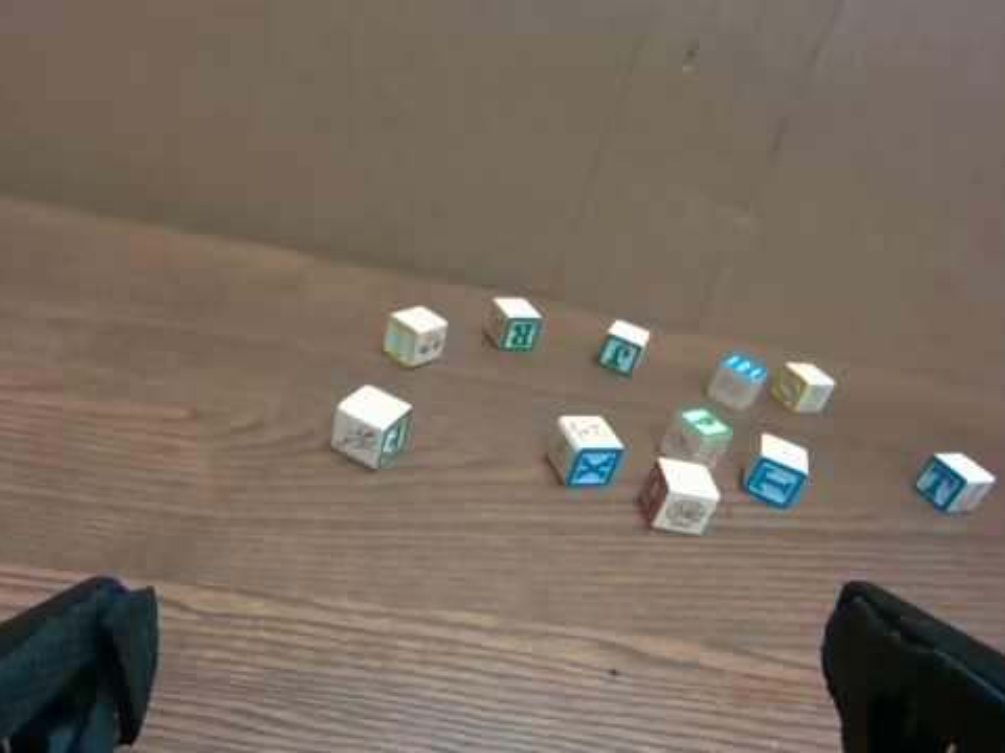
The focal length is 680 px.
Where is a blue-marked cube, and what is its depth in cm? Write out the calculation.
Pixel: (779, 463)
Edges: (762, 499), (790, 443)
Span in the image = √((790 - 762)² + (499 - 443)²) = 63 px
Physical span ≈ 4.0 cm
Distance from the camera = focal length × physical span / span in the image = 680 × 4.0 / 63 = 43.2 cm
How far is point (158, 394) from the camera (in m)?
0.385
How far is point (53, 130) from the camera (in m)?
0.566
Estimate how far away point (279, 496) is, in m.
0.337
